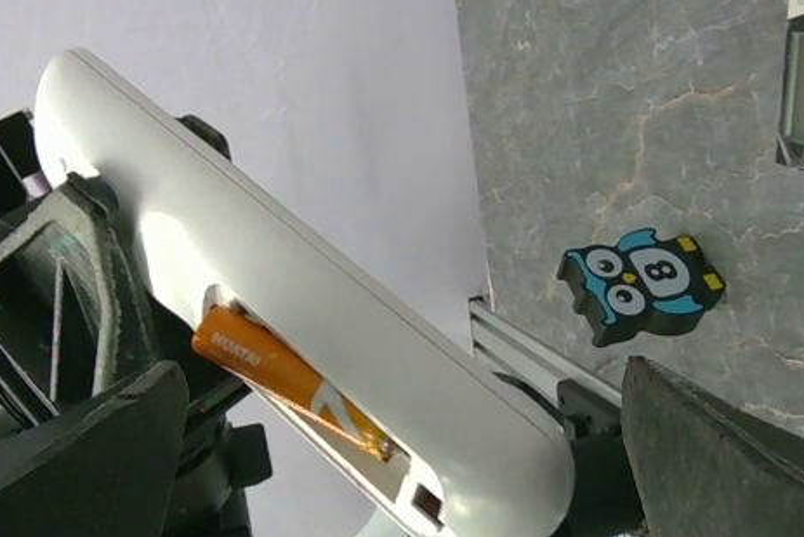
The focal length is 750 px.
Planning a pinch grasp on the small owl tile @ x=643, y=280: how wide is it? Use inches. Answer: 2.8 inches
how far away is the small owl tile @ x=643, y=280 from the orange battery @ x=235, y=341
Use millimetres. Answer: 263 millimetres
